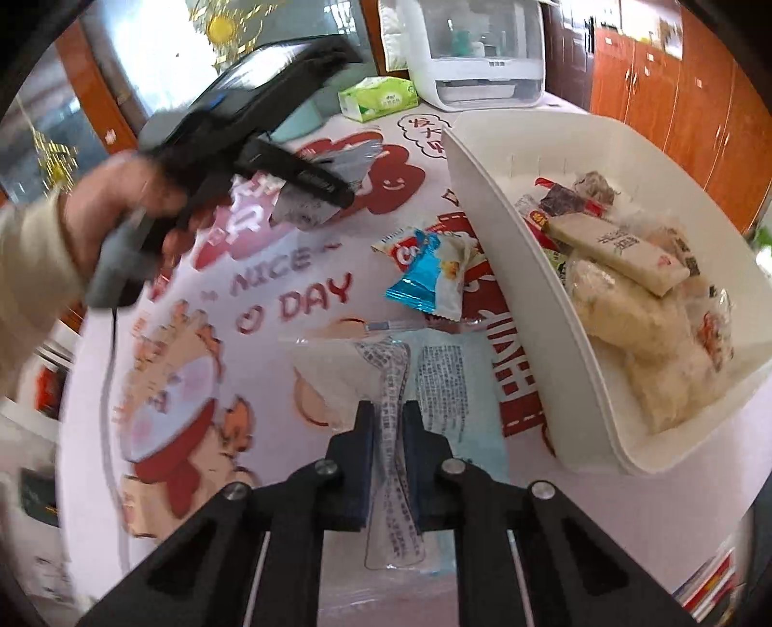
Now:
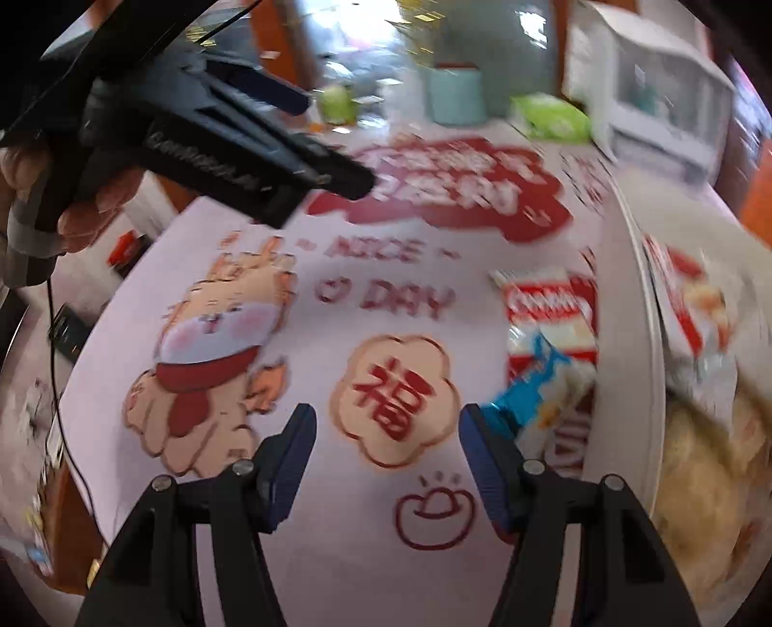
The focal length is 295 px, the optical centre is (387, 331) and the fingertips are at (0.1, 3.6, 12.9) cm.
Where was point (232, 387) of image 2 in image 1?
[208, 443]
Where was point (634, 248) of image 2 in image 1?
[477, 168]
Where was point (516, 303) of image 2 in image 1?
[404, 258]
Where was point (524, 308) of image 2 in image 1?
[413, 258]
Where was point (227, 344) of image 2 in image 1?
[183, 412]
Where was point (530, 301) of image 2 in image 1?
[415, 251]
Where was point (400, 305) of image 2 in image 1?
[312, 304]
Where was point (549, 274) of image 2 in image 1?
[423, 224]
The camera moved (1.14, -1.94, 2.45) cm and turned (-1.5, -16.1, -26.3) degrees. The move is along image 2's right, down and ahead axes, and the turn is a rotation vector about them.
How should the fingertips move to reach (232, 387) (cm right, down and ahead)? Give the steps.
Same point in image 1: (208, 443)
Lens distortion: too large to triangulate
Depth by eye: about 21.2 cm
Right of the camera: about -12.5 cm
Down from the camera: about 4.5 cm
From the fingertips = (right, down, depth) - fingertips = (-12.5, 4.5, 21.2) - (0.1, 3.6, 12.9) = (-12.6, 0.9, 8.3) cm
Between the fingers? no
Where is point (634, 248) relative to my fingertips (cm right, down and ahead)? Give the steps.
Same point in image 1: (477, 168)
Lens distortion: too large to triangulate
Depth by eye: about 19.7 cm
Right of the camera: about 23.3 cm
Down from the camera: about -7.9 cm
From the fingertips = (right, down, depth) - fingertips = (23.3, -7.9, 19.7) - (0.1, 3.6, 12.9) = (23.2, -11.5, 6.8) cm
Between the fingers? no
